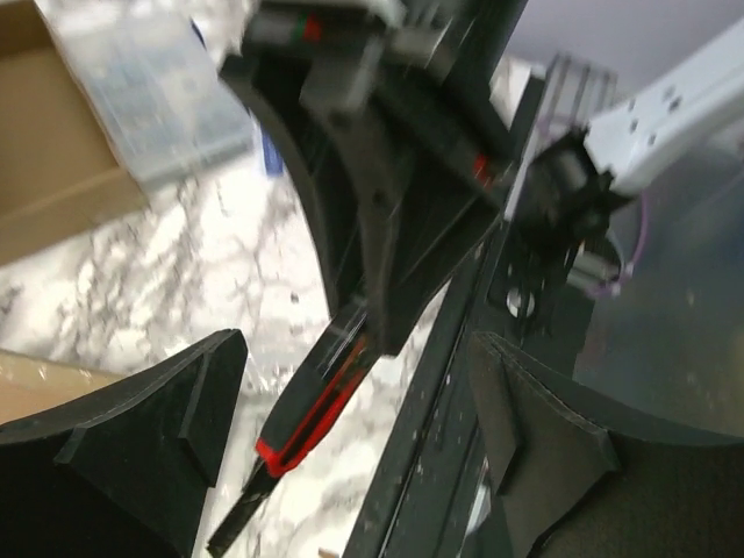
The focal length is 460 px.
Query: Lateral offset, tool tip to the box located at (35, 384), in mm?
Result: 252 mm to the left
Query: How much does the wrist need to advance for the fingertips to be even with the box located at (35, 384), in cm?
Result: 8.1 cm
